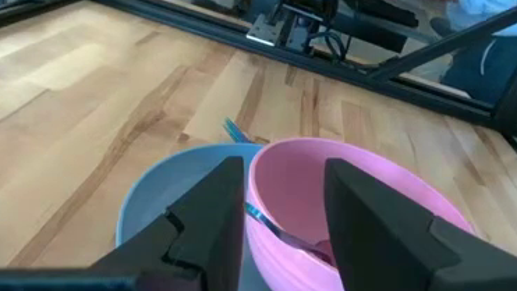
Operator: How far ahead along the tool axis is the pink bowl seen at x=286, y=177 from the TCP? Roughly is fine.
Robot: Approximately 8 in.
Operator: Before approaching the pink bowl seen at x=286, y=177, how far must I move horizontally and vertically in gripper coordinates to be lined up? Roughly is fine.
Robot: 1 in right, then 5 in down.
